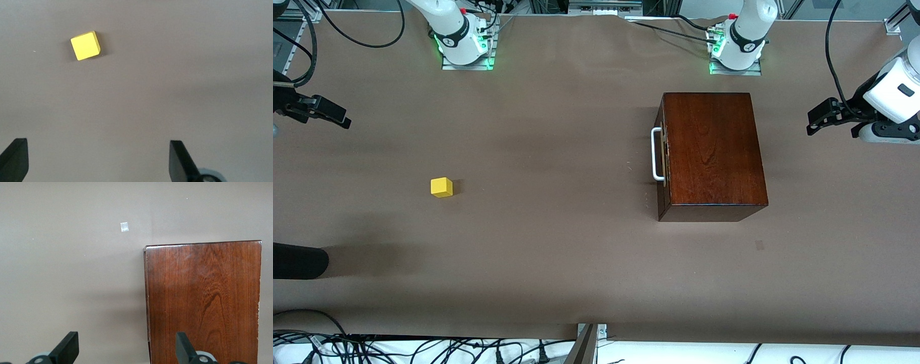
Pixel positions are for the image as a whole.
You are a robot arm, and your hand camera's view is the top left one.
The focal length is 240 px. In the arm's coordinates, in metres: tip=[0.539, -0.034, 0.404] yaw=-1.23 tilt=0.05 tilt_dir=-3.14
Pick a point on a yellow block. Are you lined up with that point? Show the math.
Yellow block: at (86, 46)
Spot straight below the gripper: (113, 56)
Offset right in the picture ≈ -0.055 m
Offset up in the picture ≈ 0.030 m
Picture right, in the arm's axes = (cos(yaw), sin(yaw)) = (cos(-1.23), sin(-1.23)) = (0.334, -0.942)
Picture up, in the arm's axes = (-sin(yaw), cos(yaw)) = (0.942, 0.334)
Move = offset right × picture right + offset up × picture up = -0.055 × (0.334, -0.942) + 0.030 × (0.942, 0.334) = (0.010, 0.062) m
New position = tip + move = (0.539, -0.034) + (0.010, 0.062) = (0.549, 0.028) m
Distance to move = √(0.010² + 0.062²) = 0.063 m
Lined up (within 0.02 m)? 0.063 ≥ 0.02, so no
